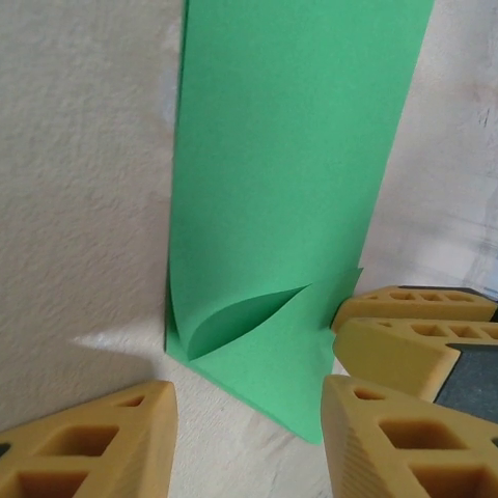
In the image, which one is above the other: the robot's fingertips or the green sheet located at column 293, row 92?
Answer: the green sheet located at column 293, row 92
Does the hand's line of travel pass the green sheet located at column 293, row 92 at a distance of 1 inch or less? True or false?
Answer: false
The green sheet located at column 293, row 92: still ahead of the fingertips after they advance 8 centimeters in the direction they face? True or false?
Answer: false
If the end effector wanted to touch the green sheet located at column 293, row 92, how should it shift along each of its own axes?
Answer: 1.1 centimeters right / 6.3 centimeters up / 3.4 centimeters forward
